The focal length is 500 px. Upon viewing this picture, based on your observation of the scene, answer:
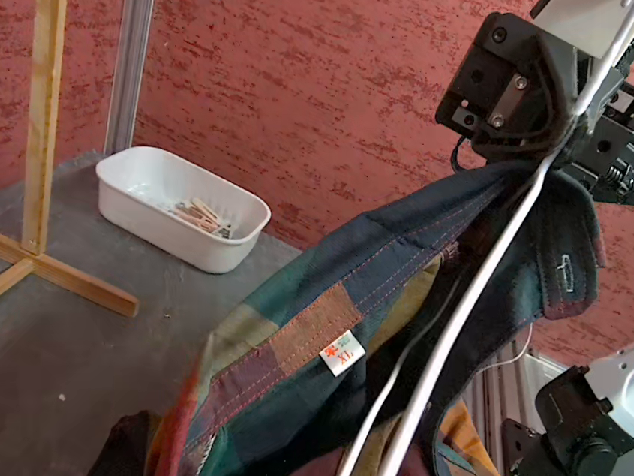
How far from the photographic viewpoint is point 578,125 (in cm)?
25.5

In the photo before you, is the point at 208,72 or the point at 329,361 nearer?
the point at 329,361

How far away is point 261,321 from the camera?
8.89 inches

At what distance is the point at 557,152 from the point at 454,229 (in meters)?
0.07

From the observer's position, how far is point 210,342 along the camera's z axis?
0.744 ft

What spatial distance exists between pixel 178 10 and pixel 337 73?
277 mm

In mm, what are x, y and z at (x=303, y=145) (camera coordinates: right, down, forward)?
(-24, -143, 849)

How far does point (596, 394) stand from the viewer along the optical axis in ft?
1.67

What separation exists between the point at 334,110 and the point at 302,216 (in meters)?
0.18

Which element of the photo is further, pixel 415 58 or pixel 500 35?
pixel 415 58

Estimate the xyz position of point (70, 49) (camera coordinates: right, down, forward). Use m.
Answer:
(-0.355, -0.252, 0.725)

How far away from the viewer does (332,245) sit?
0.767 ft

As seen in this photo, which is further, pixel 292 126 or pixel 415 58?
pixel 292 126

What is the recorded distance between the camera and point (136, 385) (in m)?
0.51

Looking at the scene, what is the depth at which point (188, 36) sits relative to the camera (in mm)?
833

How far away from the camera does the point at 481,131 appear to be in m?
0.29

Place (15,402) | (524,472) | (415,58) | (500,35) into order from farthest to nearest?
(415,58), (524,472), (15,402), (500,35)

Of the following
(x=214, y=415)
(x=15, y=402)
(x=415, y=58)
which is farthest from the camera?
(x=415, y=58)

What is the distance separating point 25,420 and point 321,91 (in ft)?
1.93

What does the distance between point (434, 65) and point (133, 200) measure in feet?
1.53

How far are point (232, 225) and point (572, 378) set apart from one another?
1.691ft

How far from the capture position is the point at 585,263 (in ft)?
0.82

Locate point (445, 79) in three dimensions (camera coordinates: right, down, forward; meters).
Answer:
(0.186, -0.215, 0.756)
